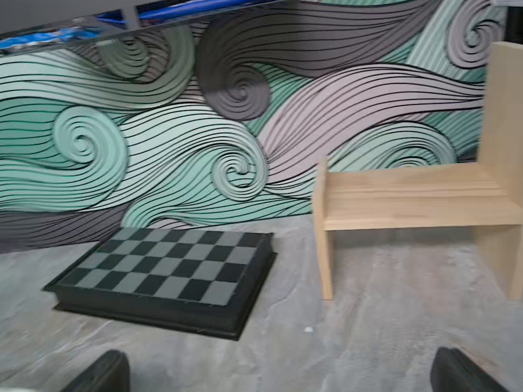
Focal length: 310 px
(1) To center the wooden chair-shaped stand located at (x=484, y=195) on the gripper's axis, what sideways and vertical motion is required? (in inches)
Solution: Right 9.2 inches; down 3.2 inches
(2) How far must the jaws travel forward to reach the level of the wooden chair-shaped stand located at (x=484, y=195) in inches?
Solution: 10.1 inches
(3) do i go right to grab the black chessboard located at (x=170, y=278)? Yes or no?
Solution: No
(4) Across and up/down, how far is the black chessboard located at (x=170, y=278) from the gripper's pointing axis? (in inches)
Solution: Left 5.8 inches; down 8.2 inches
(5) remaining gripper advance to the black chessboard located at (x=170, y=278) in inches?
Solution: 10.5 inches
